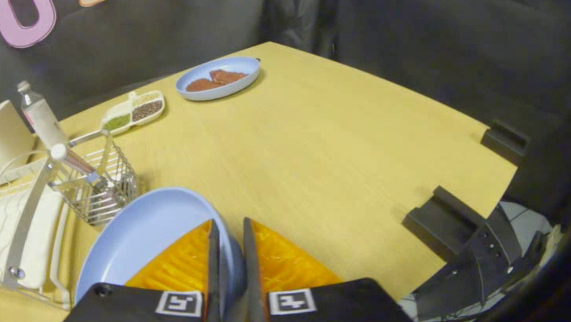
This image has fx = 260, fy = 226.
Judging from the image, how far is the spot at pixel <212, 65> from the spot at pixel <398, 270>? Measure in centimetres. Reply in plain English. Estimated: 63.3 centimeters.
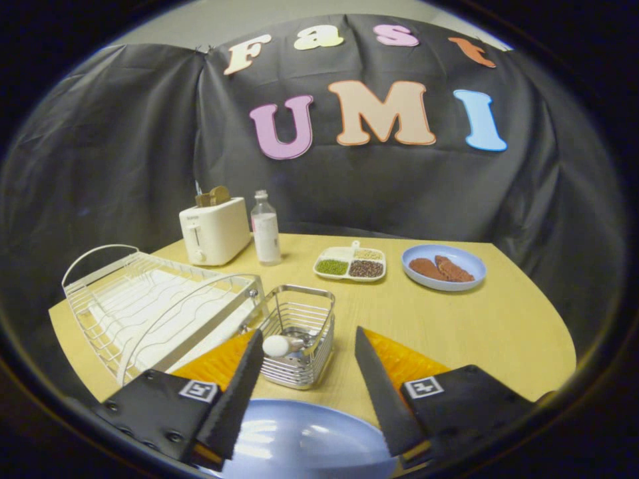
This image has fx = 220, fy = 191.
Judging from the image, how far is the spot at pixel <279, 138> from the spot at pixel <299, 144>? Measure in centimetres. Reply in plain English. Estimated: 9.3 centimeters.
